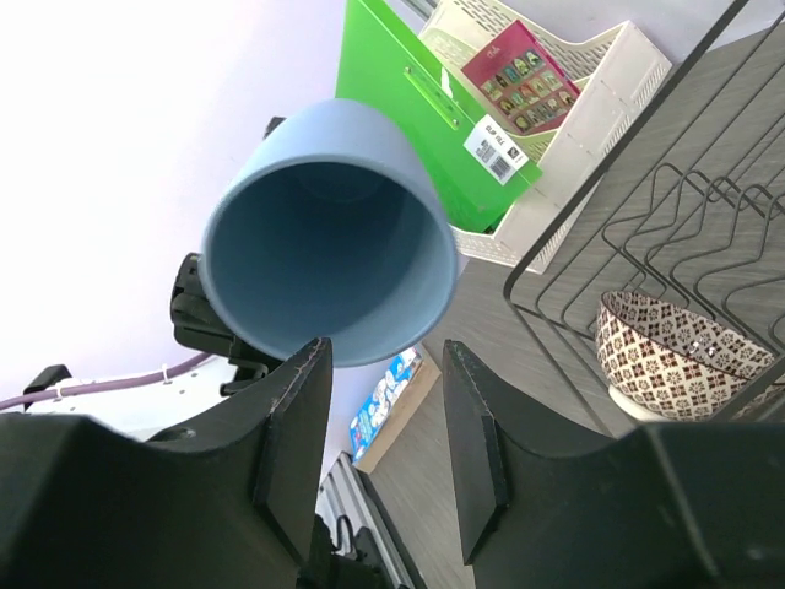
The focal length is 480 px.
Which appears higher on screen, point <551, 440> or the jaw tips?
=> In the camera image, the jaw tips appear higher than point <551, 440>.
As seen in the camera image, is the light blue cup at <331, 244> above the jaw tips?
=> Yes.
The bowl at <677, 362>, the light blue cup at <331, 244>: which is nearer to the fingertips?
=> If you compare the bowl at <677, 362> and the light blue cup at <331, 244>, the one nearest the gripper jaws is the light blue cup.
